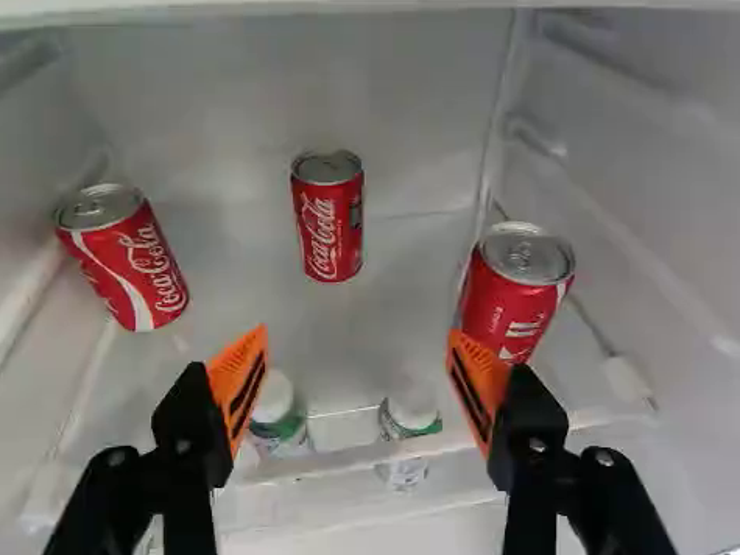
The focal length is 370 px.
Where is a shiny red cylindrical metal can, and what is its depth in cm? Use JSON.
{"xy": [109, 229], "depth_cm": 23.4}
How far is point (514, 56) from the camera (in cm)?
33.3
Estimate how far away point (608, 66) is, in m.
0.25
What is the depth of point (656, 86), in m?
0.22
